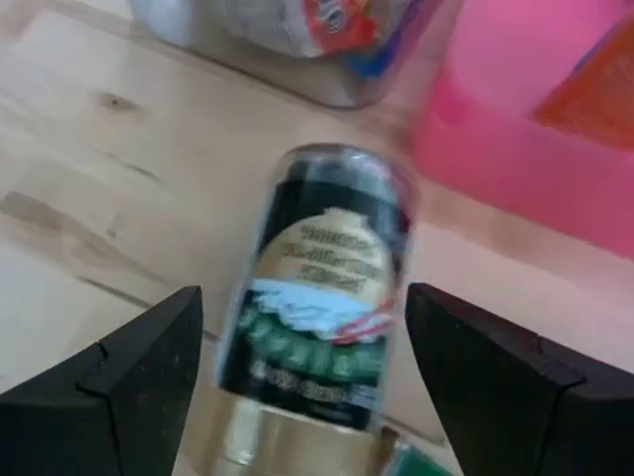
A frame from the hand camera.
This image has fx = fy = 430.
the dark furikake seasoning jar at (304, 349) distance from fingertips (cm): 3
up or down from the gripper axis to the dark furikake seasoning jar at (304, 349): down
